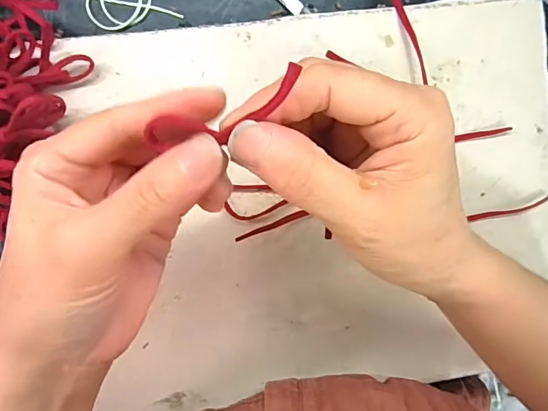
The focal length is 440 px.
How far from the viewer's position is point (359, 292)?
344 millimetres

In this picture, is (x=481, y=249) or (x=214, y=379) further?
(x=214, y=379)

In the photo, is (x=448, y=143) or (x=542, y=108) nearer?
(x=448, y=143)

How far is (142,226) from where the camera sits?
0.484ft

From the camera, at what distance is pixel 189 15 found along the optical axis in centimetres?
32.6

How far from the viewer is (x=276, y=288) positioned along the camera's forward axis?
0.334 meters

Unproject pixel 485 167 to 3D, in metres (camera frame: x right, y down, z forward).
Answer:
(0.169, -0.031, 0.345)

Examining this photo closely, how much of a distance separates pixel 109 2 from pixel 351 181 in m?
0.266

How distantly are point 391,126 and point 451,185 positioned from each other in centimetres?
3.3

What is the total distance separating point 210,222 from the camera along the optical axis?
12.56 inches

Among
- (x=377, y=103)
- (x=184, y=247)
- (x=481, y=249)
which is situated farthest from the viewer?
(x=184, y=247)

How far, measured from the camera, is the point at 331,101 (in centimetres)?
14.9

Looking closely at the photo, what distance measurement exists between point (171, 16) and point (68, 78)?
0.091 meters

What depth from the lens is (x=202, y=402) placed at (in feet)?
1.097

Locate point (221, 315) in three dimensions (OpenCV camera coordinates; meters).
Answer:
(-0.039, 0.083, 0.331)

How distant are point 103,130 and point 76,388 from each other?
0.367 ft

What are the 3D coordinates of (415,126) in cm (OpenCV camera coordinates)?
(4.9, -2.7, 15.0)

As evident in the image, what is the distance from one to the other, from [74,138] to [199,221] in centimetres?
16.2

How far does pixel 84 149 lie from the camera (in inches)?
6.39

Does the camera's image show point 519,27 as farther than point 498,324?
Yes

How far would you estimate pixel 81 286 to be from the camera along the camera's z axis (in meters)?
0.147

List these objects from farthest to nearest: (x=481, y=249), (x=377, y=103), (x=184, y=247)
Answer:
(x=184, y=247) → (x=481, y=249) → (x=377, y=103)

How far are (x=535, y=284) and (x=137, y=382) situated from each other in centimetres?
27.2
